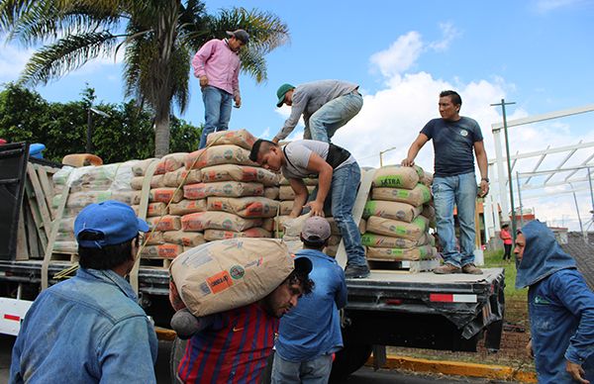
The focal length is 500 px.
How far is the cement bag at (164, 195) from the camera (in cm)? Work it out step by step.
Opposite edges: (149, 195), (183, 195)
Real size ≈ 33.7 cm
Size in pixels = 183 − 149 = 34 px
Distance = focal length × real size / size in pixels = 500 × 33.7 / 34 = 495.6 cm
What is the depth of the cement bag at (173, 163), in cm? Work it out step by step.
Opposite edges: (154, 173), (188, 153)
Real size ≈ 39.8 cm
Size in pixels = √((188 − 154)² + (173 − 153)²) = 39 px
Distance = focal length × real size / size in pixels = 500 × 39.8 / 39 = 510.3 cm
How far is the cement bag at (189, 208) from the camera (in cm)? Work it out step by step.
Opposite edges: (168, 210), (206, 202)
Real size ≈ 36.9 cm
Size in pixels = √((206 − 168)² + (210 − 202)²) = 39 px
Distance = focal length × real size / size in pixels = 500 × 36.9 / 39 = 473.1 cm
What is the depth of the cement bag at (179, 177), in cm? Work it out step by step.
Opposite edges: (162, 180), (201, 173)
Real size ≈ 38.2 cm
Size in pixels = √((201 − 162)² + (180 − 173)²) = 40 px
Distance = focal length × real size / size in pixels = 500 × 38.2 / 40 = 477.5 cm
